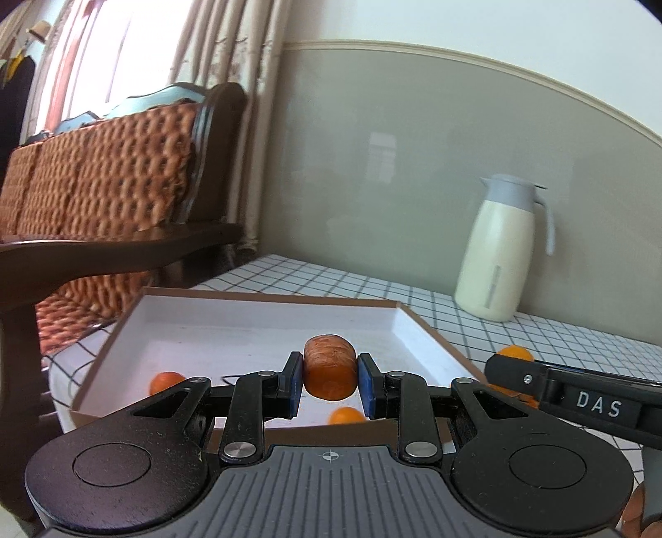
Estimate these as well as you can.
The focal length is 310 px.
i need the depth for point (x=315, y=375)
12.6 cm
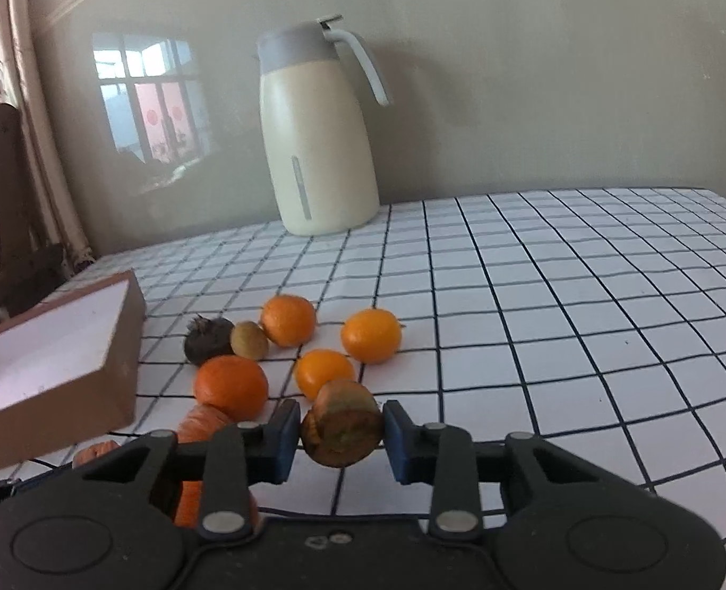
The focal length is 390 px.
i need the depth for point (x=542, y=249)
35.3 cm
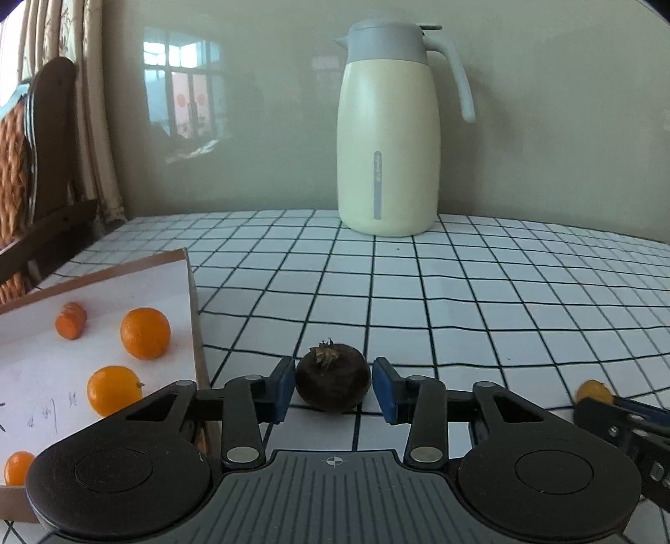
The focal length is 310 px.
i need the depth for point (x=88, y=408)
15.2 cm
